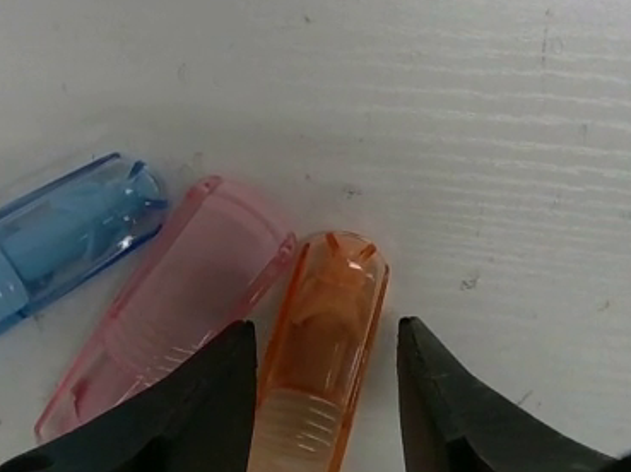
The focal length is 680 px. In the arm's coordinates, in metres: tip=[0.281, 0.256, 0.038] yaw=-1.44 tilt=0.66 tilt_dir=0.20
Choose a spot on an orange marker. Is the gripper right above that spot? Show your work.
Orange marker: at (325, 325)
Where the gripper would land: (327, 330)
Gap right in the image ~ -0.001 m
Gap up in the image ~ 0.001 m
Image right, in the arm's axes = (cos(yaw), sin(yaw)) = (cos(-1.44), sin(-1.44)) = (0.130, -0.991)
Image up, in the arm's axes = (-sin(yaw), cos(yaw)) = (0.991, 0.130)
Move = gap right * image right + gap up * image up = -0.001 * (0.130, -0.991) + 0.001 * (0.991, 0.130) = (0.001, 0.001) m
Goal = tip + move = (0.281, 0.256) + (0.001, 0.001) = (0.282, 0.257) m
Distance to move = sqrt(0.001**2 + 0.001**2) = 0.001 m
Lined up (within 0.02 m)? 0.001 < 0.02, so yes
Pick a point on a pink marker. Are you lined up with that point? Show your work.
Pink marker: at (223, 248)
Where the gripper would land: (327, 330)
Gap right in the image ~ -0.022 m
Gap up in the image ~ 0.019 m
Image right, in the arm's axes = (cos(yaw), sin(yaw)) = (cos(-1.44), sin(-1.44)) = (0.130, -0.991)
Image up, in the arm's axes = (-sin(yaw), cos(yaw)) = (0.991, 0.130)
Move = gap right * image right + gap up * image up = -0.022 * (0.130, -0.991) + 0.019 * (0.991, 0.130) = (0.016, 0.024) m
Goal = tip + move = (0.281, 0.256) + (0.016, 0.024) = (0.297, 0.280) m
Distance to move = sqrt(0.016**2 + 0.024**2) = 0.029 m
Lined up (within 0.02 m)? 0.029 >= 0.02, so no
